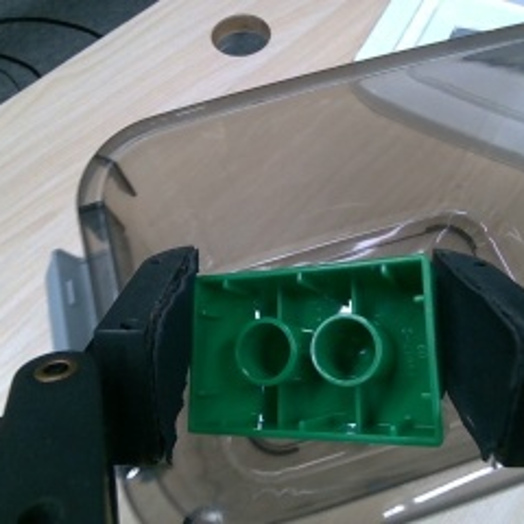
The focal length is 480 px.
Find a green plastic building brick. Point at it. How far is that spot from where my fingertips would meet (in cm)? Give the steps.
Where the fingertips would meet: pixel (312, 293), depth ≈ 11.4 cm
Green plastic building brick: pixel (315, 330), depth ≈ 9.3 cm
Forward = object depth - fingertip depth = 9.3 - 11.4 = -2.1 cm
Right of the fingertips ≈ -0.1 cm
Down from the fingertips ≈ 0.6 cm
Distance = sqrt(forward^2 + right^2 + down^2) = sqrt((-2.1)^2 + (-0.1)^2 + 0.6^2) = 2.2 cm
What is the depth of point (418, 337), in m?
0.088
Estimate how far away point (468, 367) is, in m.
0.084
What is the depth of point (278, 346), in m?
0.093
